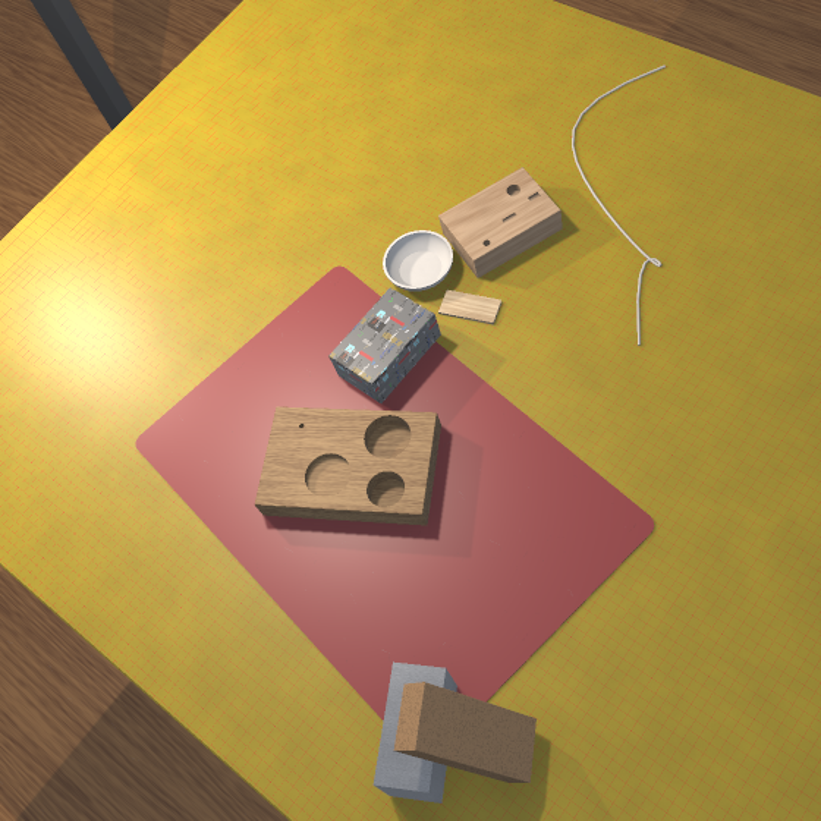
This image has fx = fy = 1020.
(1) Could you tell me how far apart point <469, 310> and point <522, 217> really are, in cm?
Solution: approximately 13.0 cm
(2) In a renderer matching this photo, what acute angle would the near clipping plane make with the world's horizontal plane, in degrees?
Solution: approximately 30 degrees
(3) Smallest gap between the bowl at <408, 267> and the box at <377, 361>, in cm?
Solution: approximately 1.9 cm
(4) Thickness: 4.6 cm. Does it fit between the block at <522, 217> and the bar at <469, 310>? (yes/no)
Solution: no
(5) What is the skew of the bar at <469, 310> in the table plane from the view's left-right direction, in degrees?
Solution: approximately 20 degrees
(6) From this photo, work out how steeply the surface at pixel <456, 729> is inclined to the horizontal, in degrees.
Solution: approximately 50 degrees
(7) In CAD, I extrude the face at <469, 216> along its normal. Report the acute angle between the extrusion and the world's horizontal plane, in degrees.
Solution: approximately 90 degrees
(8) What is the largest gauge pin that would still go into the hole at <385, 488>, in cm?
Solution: approximately 4.2 cm
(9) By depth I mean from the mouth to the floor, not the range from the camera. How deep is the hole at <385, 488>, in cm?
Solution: approximately 2.2 cm
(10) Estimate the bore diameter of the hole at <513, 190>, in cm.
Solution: approximately 1.8 cm
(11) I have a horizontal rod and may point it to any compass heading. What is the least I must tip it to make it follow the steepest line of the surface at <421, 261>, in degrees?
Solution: approximately 0 degrees
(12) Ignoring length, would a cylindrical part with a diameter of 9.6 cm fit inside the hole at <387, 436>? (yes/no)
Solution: no
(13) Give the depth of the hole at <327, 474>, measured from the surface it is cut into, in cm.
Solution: approximately 0.8 cm
